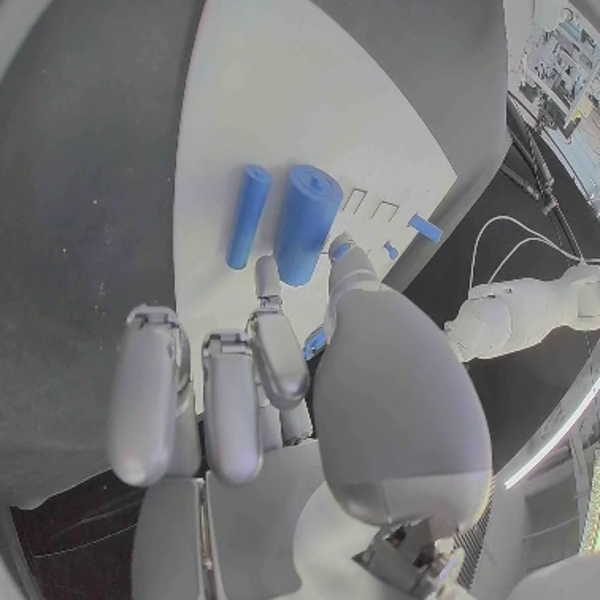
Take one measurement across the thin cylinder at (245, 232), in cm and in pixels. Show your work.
Physical size ≈ 5.0 cm
Endpoints: (238, 268), (259, 167)
Apparent size = √((259 − 238)² + (268 − 167)²) = 103 px
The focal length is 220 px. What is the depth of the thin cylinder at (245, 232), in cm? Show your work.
Depth = focal length × physical size ÷ apparent size = 220 × 5.0 ÷ 103 = 10.7 cm
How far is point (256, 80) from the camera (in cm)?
6.7
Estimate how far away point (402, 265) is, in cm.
49.7
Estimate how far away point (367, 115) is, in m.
0.114
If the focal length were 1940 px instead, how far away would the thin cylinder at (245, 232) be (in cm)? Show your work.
Depth = focal length × physical size ÷ apparent size = 1940 × 5.0 ÷ 103 = 94.2 cm
